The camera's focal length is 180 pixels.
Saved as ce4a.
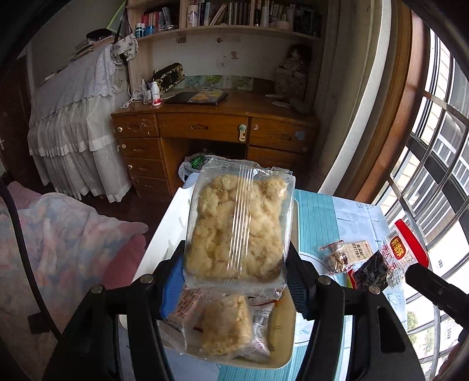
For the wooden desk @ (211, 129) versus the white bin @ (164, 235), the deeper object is the wooden desk.
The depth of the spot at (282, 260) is 94 mm.
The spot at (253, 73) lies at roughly 1028 mm from the camera.
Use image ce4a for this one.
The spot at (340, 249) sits 333 mm from the camera.
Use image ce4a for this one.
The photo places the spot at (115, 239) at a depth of 479 mm.
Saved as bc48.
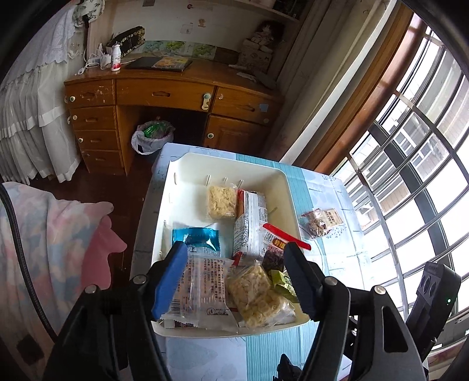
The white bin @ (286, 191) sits 368 mm from the camera.
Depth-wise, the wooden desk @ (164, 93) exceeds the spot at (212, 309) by 484 mm.
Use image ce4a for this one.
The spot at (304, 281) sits 76 mm from the camera.
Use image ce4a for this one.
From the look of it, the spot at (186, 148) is 1291 mm from the camera.
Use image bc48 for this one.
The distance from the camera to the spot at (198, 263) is 239 mm.
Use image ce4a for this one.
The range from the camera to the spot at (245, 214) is 101 mm.
